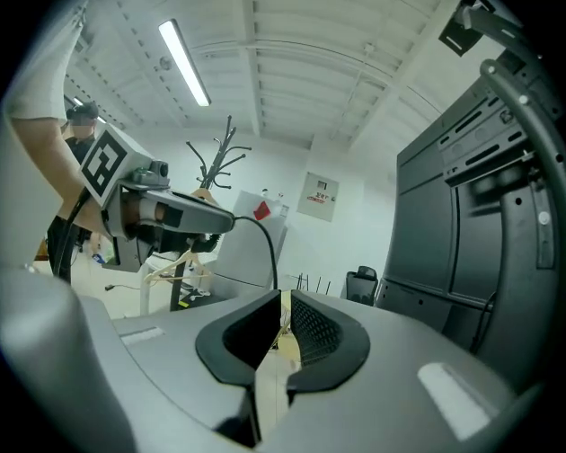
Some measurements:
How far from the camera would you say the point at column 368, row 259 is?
The distance from the camera to the point at column 368, row 259 is 1.691 m.

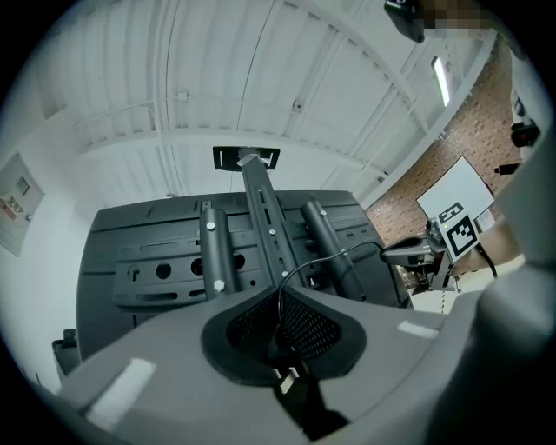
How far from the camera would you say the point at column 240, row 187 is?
The distance from the camera to the point at column 240, row 187 is 1.988 m.

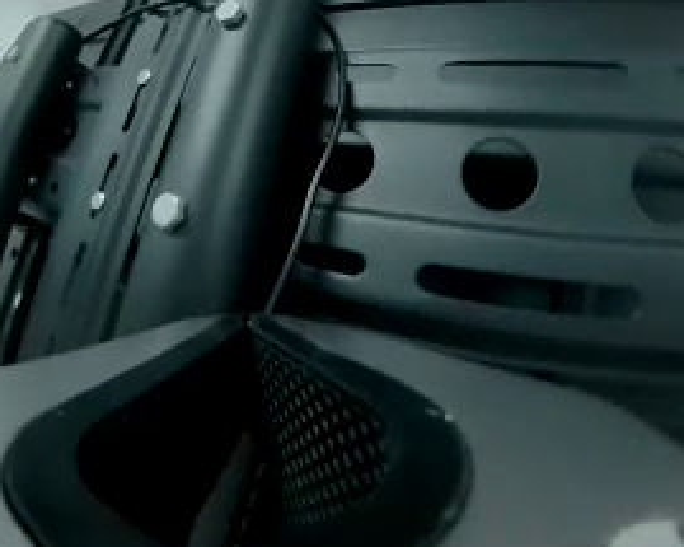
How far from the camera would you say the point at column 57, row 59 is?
The distance from the camera to the point at column 57, row 59 is 0.212 m.

